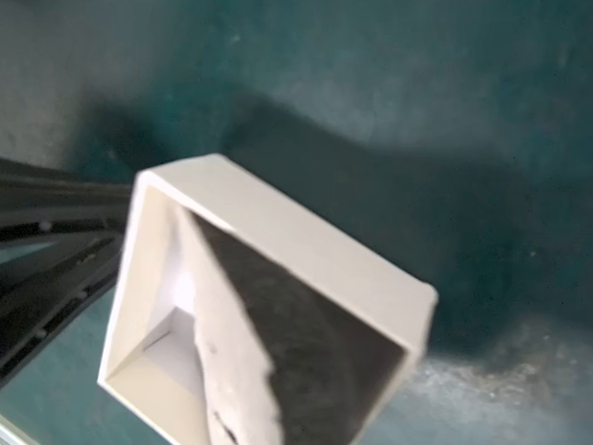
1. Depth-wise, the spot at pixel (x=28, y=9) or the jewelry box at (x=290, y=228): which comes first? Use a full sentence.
Of the spot at pixel (x=28, y=9) and the jewelry box at (x=290, y=228), the one in front from the camera's view is the jewelry box at (x=290, y=228).
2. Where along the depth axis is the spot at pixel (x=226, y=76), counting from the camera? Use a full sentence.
The z-distance from the camera to the spot at pixel (x=226, y=76) is 12 cm.
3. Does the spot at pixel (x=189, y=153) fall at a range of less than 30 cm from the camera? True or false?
True
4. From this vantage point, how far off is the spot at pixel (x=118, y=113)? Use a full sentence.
The spot at pixel (x=118, y=113) has a depth from the camera of 14 cm.
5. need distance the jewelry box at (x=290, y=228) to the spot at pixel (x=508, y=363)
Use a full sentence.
A straight line from the jewelry box at (x=290, y=228) to the spot at pixel (x=508, y=363) would be 6 cm long.
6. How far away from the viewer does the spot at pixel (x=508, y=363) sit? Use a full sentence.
In this image, the depth of the spot at pixel (x=508, y=363) is roughly 11 cm.
